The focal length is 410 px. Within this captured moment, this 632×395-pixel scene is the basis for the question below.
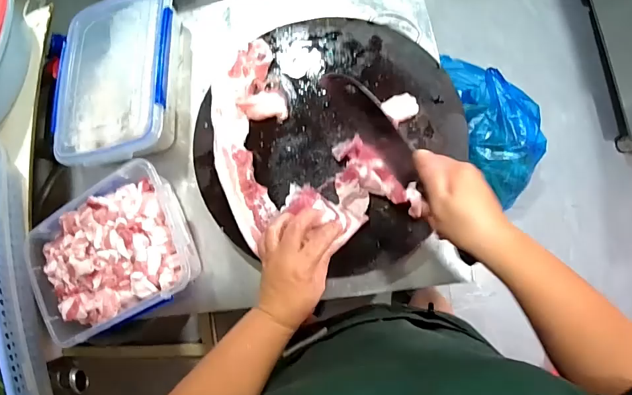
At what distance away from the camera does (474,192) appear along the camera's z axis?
0.342m

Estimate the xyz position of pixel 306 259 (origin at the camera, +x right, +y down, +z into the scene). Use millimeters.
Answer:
(-10, 64, 420)

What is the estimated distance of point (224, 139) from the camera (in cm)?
49.4

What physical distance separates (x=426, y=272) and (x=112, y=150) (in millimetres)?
445

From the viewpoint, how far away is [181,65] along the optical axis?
59.0cm

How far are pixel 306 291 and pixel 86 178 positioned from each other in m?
0.407

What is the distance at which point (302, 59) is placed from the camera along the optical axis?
52.0cm

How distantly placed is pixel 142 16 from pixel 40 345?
1.634ft

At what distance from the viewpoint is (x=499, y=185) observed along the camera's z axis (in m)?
1.034

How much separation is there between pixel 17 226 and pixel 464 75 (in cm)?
121.3

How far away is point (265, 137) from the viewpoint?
51.7 centimetres

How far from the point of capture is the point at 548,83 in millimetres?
1252

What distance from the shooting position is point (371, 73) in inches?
19.96

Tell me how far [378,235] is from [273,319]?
6.38 inches

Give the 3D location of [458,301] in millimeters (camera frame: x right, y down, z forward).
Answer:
(427, 301, 1138)

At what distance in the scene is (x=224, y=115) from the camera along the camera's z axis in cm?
49.9

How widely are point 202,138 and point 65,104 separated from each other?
0.222 metres

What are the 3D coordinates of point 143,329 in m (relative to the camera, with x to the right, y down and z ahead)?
(-0.592, 0.423, 1.241)
